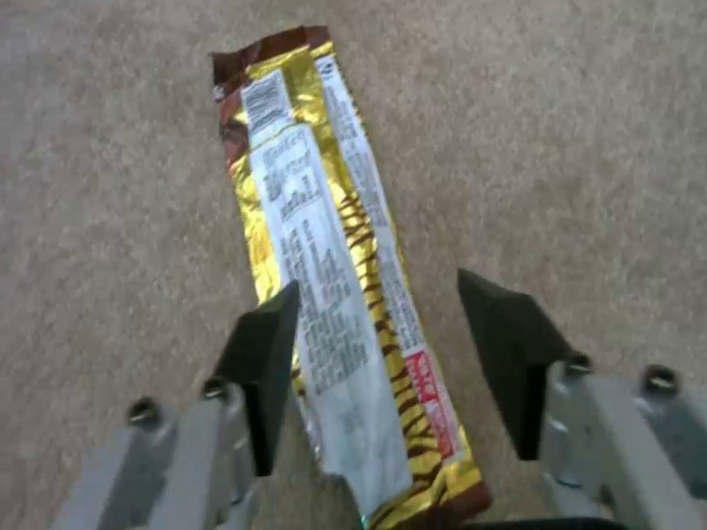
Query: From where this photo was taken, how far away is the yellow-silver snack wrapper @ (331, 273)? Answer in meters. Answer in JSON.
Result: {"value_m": 0.159}
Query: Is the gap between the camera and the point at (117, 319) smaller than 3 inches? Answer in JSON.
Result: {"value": false}
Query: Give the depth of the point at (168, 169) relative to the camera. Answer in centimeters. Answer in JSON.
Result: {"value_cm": 19.2}
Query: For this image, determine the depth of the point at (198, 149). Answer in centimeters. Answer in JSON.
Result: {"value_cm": 19.6}
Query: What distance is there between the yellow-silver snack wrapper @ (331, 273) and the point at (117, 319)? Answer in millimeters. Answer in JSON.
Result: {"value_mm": 99}
